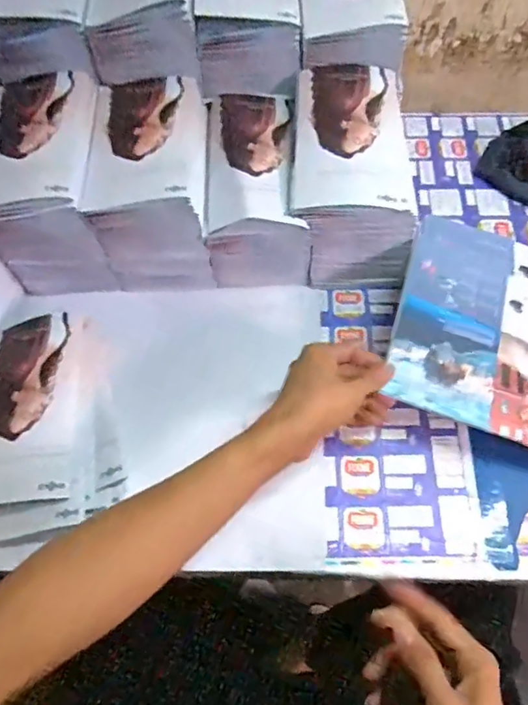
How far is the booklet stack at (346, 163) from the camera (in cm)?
56.6
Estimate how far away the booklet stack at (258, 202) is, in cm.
57.7
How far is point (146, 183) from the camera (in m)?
0.507
